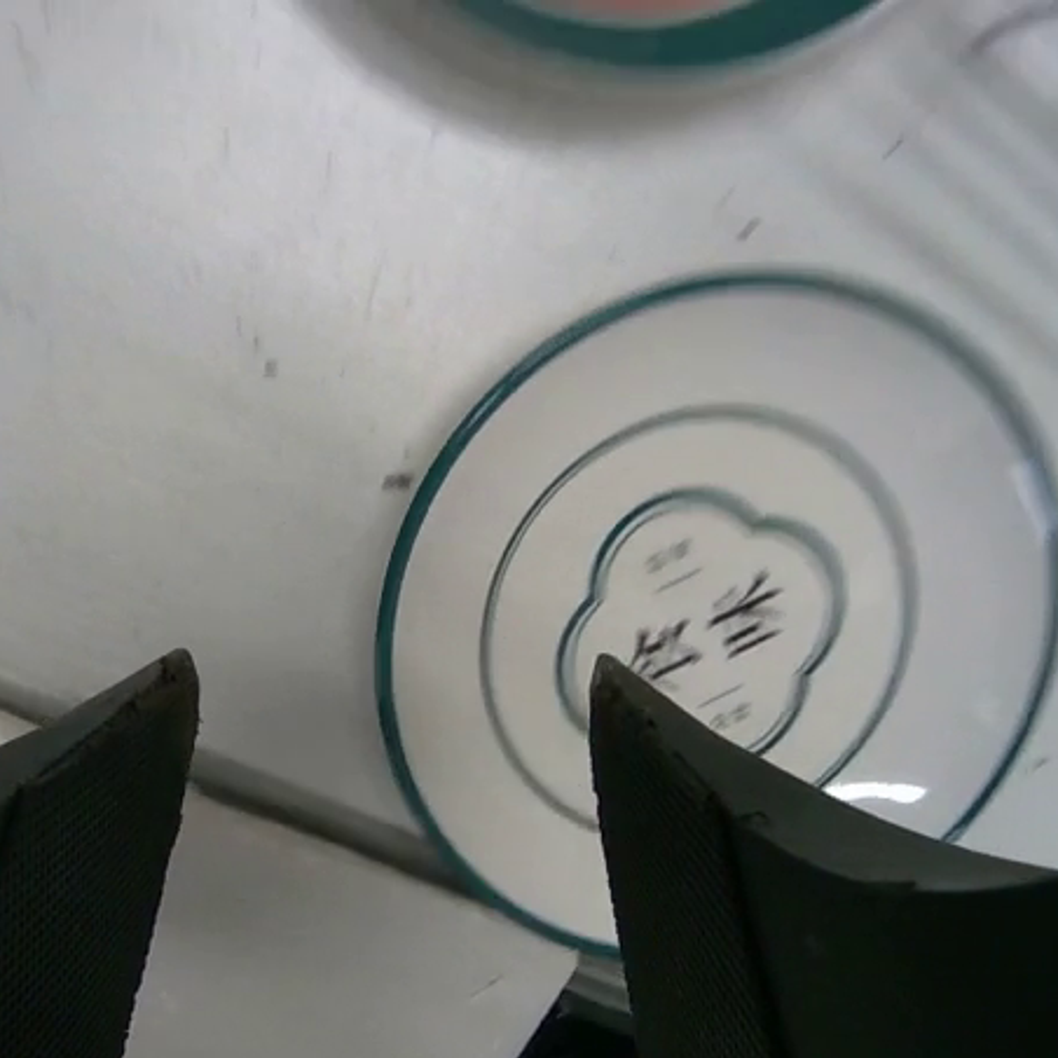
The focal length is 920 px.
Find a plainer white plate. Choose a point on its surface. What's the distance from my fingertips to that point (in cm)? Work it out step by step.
Where the fingertips would meet: pixel (390, 678), depth ≈ 14.9 cm
Plainer white plate: pixel (764, 490), depth ≈ 26.5 cm
Ahead = object depth − fingertip depth = 26.5 − 14.9 = 11.6 cm
Right of the fingertips ≈ 10.3 cm
Down from the fingertips ≈ -4.1 cm
Distance = √(ahead² + right² + down²) = √(11.6² + 10.3² + (-4.1)²) = 16.0 cm
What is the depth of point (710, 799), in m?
0.089
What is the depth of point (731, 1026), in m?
0.080
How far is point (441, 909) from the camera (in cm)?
28.2
